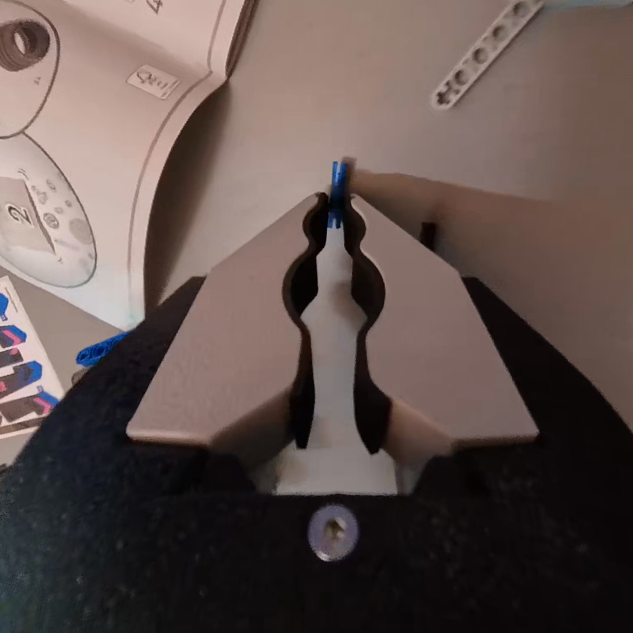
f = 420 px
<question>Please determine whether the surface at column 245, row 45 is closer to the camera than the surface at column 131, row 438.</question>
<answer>No.</answer>
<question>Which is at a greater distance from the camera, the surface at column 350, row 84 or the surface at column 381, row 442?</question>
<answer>I'd go with the surface at column 350, row 84.</answer>
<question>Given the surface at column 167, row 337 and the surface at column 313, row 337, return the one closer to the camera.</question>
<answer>It looks like the surface at column 167, row 337 is nearer.</answer>
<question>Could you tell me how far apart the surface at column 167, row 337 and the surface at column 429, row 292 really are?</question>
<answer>That's roughly 55 mm.</answer>
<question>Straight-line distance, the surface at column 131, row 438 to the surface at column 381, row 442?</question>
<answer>Just about 42 mm.</answer>
